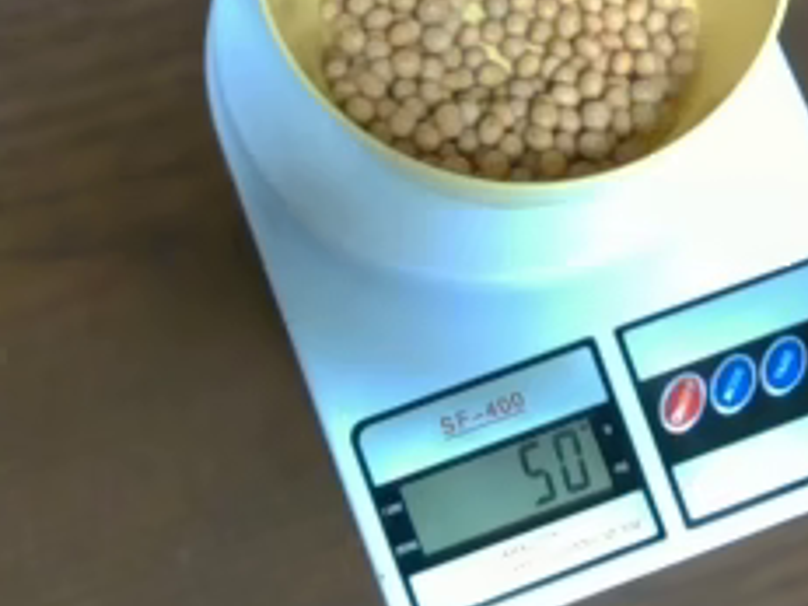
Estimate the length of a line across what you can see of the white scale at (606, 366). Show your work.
True span ~ 14.9 cm
Opposite edges: (280, 306), (804, 111)
Apparent span = sqrt((804 - 280)**2 + (306 - 111)**2) = 559 px
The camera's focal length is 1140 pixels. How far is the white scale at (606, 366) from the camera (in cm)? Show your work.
Depth = focal length * true span / apparent span = 1140 * 14.9 / 559 = 30.4 cm
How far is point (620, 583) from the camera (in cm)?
30.6
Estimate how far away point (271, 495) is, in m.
0.31
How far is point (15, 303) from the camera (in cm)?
31.5
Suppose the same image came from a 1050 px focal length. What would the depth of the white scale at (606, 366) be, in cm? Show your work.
Depth = focal length * true span / apparent span = 1050 * 14.9 / 559 = 28.0 cm
